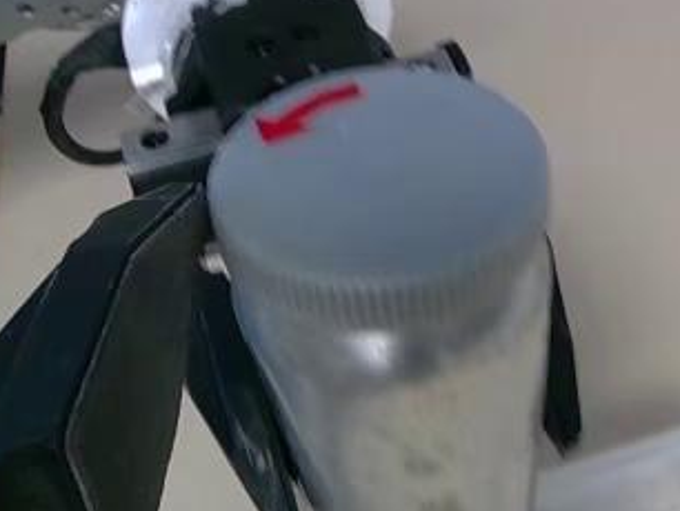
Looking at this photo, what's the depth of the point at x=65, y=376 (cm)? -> about 8.5 centimeters
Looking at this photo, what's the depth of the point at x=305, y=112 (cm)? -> about 12.7 centimeters
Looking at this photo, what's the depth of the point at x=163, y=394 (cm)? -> about 10.6 centimeters
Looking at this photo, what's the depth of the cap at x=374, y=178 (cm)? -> about 11.6 centimeters
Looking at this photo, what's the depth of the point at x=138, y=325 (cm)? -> about 10.0 centimeters
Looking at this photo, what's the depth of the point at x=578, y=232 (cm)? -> about 38.7 centimeters
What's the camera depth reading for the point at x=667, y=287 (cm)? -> about 36.3 centimeters
